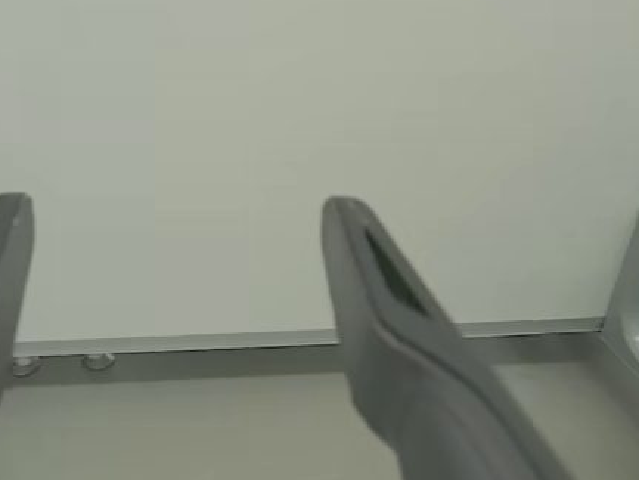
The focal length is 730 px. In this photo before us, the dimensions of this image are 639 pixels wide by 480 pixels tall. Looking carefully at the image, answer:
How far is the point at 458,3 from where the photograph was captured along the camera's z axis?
0.666 metres

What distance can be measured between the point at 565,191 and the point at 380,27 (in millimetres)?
278

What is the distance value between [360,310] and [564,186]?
0.752m

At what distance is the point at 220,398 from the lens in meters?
0.821

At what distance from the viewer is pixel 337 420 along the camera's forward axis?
0.814m

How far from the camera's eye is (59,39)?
58.1cm

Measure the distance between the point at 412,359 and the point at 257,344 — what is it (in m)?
0.738

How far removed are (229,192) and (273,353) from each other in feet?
0.872

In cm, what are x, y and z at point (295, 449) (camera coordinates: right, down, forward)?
(-2.6, 21.5, 77.5)

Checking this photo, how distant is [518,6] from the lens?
684mm

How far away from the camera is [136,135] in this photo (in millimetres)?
646

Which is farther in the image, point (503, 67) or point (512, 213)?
point (512, 213)

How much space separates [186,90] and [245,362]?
36.6 cm

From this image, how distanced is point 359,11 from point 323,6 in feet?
0.106

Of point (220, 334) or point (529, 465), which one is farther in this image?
point (220, 334)

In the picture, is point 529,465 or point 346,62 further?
point 346,62

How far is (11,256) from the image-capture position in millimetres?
87

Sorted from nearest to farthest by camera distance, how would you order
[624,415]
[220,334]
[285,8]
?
[285,8] → [220,334] → [624,415]

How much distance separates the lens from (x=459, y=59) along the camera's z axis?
69.5 centimetres

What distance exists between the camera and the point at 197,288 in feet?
2.469

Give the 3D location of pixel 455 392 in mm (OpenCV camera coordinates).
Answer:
(13, 15, 81)

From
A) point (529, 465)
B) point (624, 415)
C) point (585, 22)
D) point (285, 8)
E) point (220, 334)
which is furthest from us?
point (624, 415)

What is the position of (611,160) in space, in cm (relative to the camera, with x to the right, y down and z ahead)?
(28.8, -8.2, 79.9)
